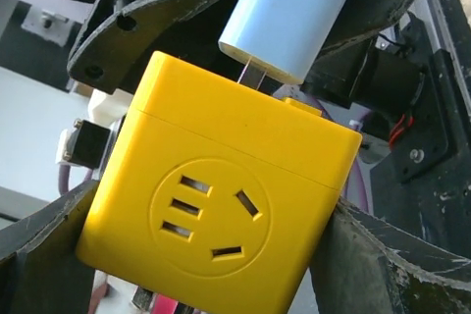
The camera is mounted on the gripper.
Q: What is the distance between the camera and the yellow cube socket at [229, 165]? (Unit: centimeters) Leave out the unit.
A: 10.5
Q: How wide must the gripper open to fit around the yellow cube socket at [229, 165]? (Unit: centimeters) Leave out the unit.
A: 5.6
